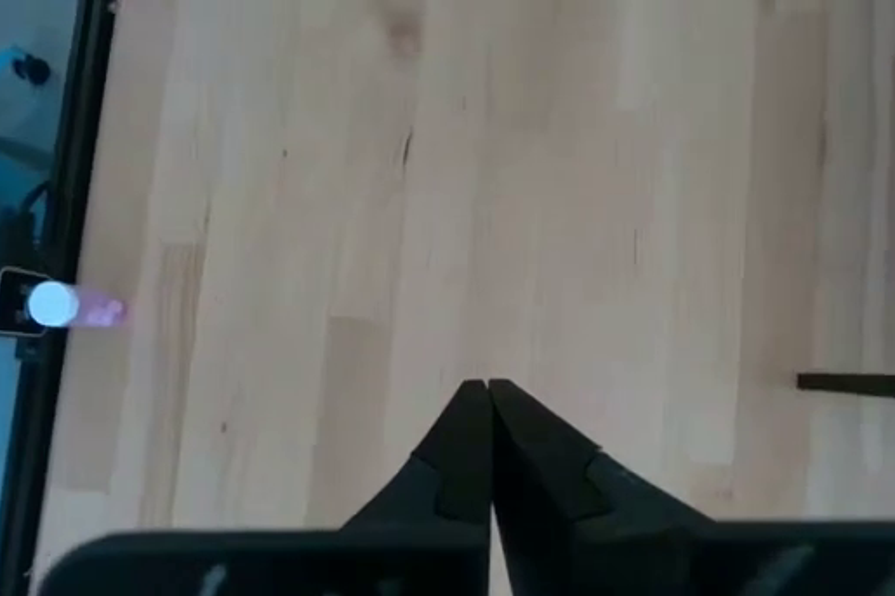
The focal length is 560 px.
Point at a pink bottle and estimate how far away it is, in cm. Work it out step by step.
Pixel: (63, 304)
Edges: (26, 304), (122, 304)
Apparent size = 122 - 26 = 96 px
Actual size ≈ 6.4 cm
Distance from the camera = focal length · actual size / apparent size = 560 · 6.4 / 96 = 37.3 cm
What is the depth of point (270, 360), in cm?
39.5
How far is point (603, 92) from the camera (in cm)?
39.9
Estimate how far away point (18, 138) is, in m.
1.300
